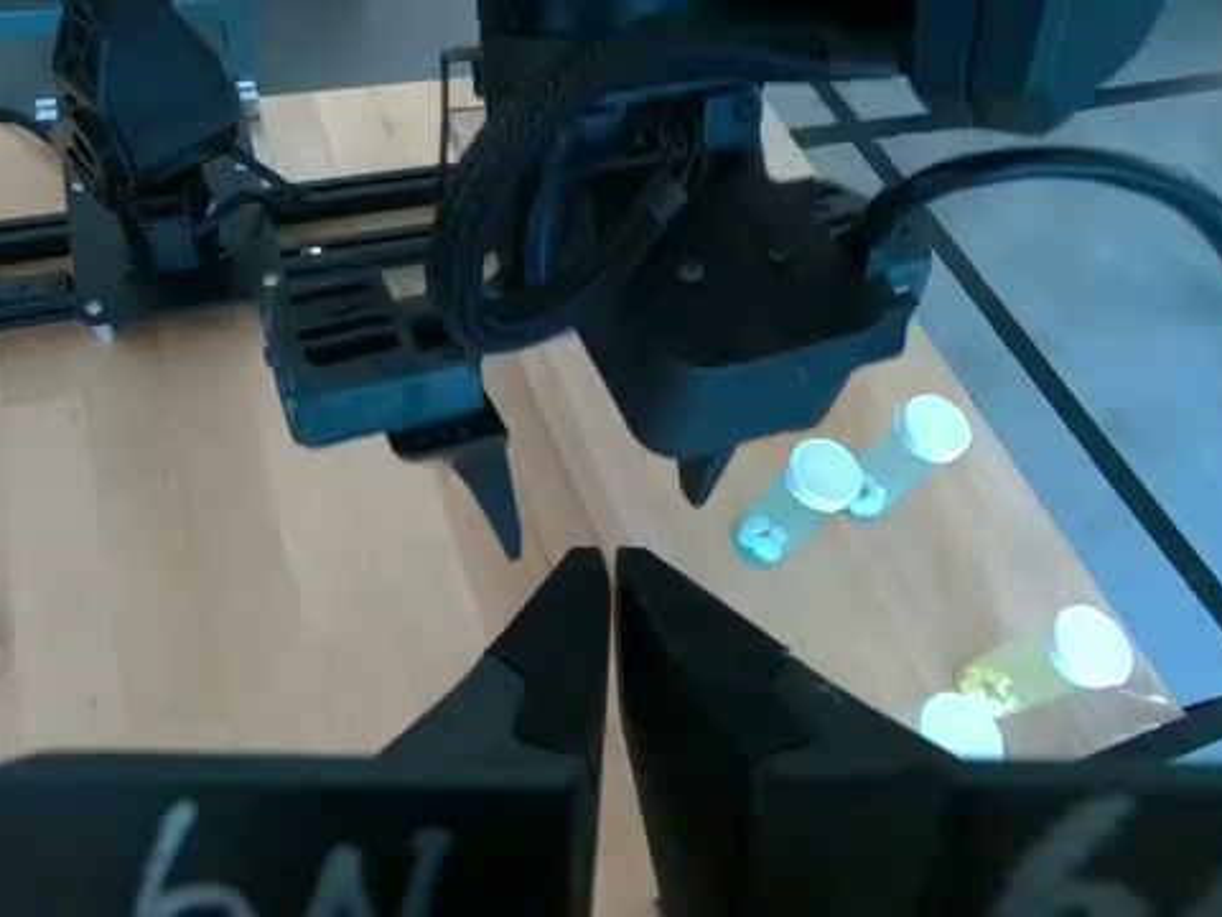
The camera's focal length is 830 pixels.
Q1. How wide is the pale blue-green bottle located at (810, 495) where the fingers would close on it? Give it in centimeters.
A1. about 2.4 cm

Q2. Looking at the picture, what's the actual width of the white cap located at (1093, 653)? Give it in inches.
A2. about 1.1 in

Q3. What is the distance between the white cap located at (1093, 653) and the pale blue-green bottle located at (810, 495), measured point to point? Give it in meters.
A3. about 0.105 m

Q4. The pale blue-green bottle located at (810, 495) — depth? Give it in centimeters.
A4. about 30.0 cm

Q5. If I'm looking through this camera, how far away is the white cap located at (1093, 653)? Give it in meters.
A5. about 0.275 m

